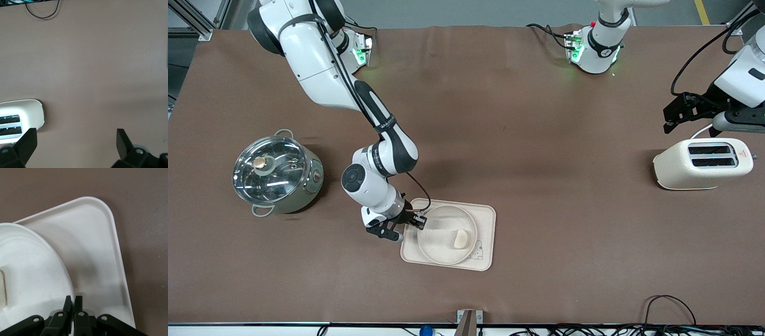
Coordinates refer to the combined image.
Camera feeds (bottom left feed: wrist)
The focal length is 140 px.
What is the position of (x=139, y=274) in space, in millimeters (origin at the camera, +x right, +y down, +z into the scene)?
(61, 24, 152)

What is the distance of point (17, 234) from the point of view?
6.72 inches

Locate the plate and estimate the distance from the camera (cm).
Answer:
(32, 263), 17.5 cm

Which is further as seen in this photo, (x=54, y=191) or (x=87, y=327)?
(x=54, y=191)

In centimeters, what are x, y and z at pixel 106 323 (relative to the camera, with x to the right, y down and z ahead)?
(1.7, 5.3, 10.2)

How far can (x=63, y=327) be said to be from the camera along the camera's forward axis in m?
0.10

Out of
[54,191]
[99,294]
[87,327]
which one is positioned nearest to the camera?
[87,327]

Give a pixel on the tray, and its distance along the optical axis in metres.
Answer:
[90,234], 0.168 metres

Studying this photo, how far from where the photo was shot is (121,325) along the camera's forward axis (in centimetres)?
9.9

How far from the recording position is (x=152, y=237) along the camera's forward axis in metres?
0.15

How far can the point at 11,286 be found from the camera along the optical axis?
189mm

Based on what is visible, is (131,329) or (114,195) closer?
(131,329)

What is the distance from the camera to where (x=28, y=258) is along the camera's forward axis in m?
0.18

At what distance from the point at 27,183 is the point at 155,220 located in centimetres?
18.0

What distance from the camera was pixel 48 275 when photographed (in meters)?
0.17

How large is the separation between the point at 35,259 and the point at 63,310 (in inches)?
3.08

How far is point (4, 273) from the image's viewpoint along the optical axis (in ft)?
0.63

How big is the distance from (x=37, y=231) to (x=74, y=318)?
0.13 meters

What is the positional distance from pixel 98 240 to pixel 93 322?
8.8 cm
